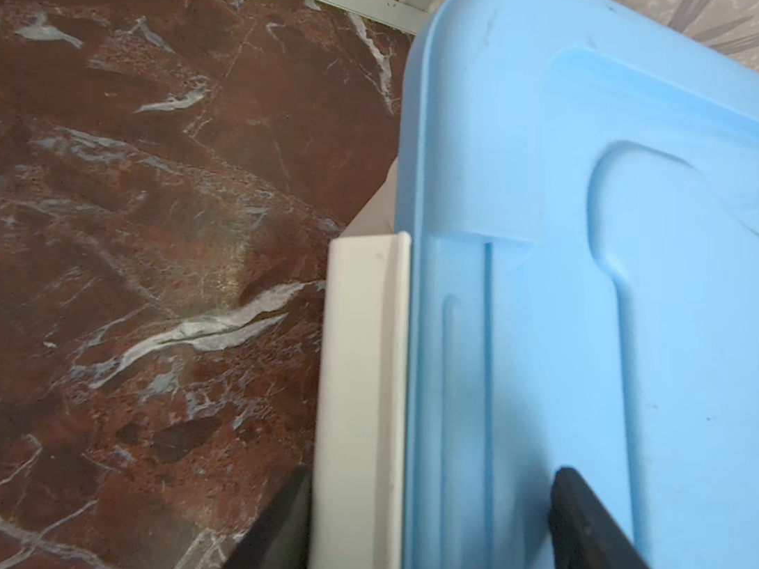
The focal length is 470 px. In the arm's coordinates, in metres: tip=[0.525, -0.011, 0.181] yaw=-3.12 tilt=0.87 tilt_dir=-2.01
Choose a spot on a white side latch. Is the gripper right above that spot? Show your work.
White side latch: at (359, 392)
Going straight down, the gripper lands at: (432, 500)
Offset right in the image ~ -0.018 m
Offset up in the image ~ 0.019 m
Image right, in the arm's axes = (cos(yaw), sin(yaw)) = (cos(-3.12), sin(-3.12)) = (-1.000, -0.022)
Image up, in the arm's axes = (-sin(yaw), cos(yaw)) = (0.022, -1.000)
Move = offset right * image right + offset up * image up = -0.018 * (-1.000, -0.022) + 0.019 * (0.022, -1.000) = (0.018, -0.019) m
Target = tip + move = (0.525, -0.011) + (0.018, -0.019) = (0.543, -0.030) m
Length of the move = sqrt(0.018**2 + (-0.019)**2) = 0.026 m
Lined up (within 0.02 m)? 0.026 >= 0.02, so no
